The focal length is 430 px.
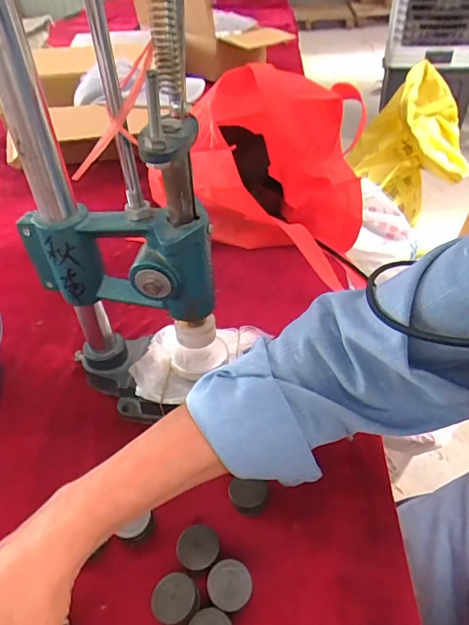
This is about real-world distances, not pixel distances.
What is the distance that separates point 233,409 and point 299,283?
34.0cm

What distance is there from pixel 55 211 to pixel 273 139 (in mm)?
411

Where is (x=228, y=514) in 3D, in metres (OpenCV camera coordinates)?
(-0.005, 0.173, 0.369)

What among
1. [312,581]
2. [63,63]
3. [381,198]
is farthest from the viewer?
[381,198]

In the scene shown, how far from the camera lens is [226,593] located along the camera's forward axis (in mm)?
316

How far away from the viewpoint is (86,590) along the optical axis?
0.330 metres

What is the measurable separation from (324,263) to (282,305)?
110mm

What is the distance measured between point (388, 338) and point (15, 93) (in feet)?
0.973

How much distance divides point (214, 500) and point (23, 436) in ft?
0.671

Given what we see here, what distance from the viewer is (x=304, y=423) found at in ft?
1.043

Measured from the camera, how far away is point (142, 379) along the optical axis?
429 millimetres

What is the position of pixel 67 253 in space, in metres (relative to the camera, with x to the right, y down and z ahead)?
(-0.139, -0.049, 0.357)

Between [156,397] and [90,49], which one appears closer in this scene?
[156,397]

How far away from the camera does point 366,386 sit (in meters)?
0.314

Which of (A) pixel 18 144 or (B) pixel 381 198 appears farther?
(B) pixel 381 198

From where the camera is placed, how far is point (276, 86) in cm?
51.9

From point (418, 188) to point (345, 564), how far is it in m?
1.610

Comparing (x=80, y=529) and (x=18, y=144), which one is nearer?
(x=80, y=529)

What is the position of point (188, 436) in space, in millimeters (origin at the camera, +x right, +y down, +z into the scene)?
(-32, 86, 297)

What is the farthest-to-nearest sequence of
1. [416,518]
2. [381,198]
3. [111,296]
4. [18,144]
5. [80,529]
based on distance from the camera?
[381,198] → [416,518] → [111,296] → [18,144] → [80,529]

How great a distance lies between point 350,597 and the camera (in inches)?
12.80

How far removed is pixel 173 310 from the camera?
376 mm

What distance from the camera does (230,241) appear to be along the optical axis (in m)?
0.673
